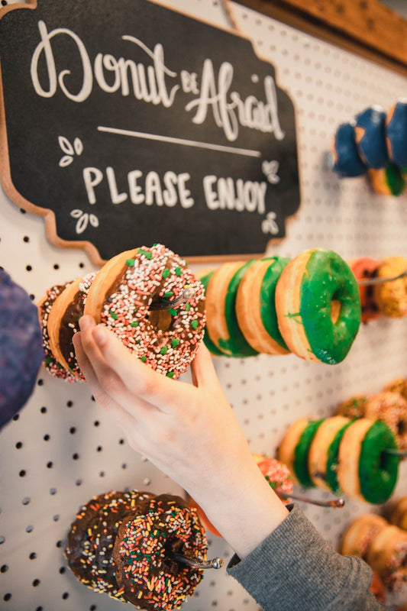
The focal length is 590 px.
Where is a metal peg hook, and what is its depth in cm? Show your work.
Pixel: (311, 502)
Edge pixels: (276, 493), (344, 505)
Size in pixels = √((344 − 276)² + (505 − 493)²) = 69 px
Physical size ≈ 6.1 cm
Distance = focal length × physical size ÷ size in pixels = 590 × 6.1 ÷ 69 = 52.2 cm
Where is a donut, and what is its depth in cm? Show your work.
Pixel: (151, 307)
Edge pixels: (114, 257), (189, 362)
Size in pixels = √((189 − 114)² + (362 − 257)²) = 129 px
Physical size ≈ 9.3 cm
Distance = focal length × physical size ÷ size in pixels = 590 × 9.3 ÷ 129 = 42.5 cm
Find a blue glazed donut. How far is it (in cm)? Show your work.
Pixel: (372, 137)
Edge pixels: (369, 108), (376, 169)
Size in pixels = √((376 − 369)² + (169 − 108)²) = 61 px
Physical size ≈ 7.6 cm
Distance = focal length × physical size ÷ size in pixels = 590 × 7.6 ÷ 61 = 73.5 cm
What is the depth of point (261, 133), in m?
0.69
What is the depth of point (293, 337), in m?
0.51
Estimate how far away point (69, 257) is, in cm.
53.7
